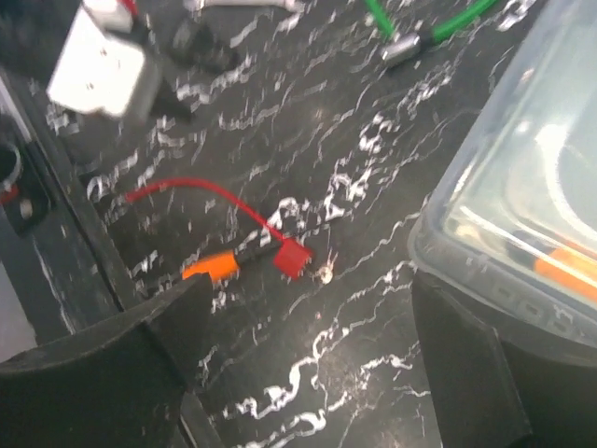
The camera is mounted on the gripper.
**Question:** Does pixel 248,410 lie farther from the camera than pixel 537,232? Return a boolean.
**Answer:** true

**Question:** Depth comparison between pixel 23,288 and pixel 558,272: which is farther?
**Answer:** pixel 23,288

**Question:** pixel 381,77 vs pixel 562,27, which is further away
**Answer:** pixel 381,77

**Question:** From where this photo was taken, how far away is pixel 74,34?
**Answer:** about 229 mm

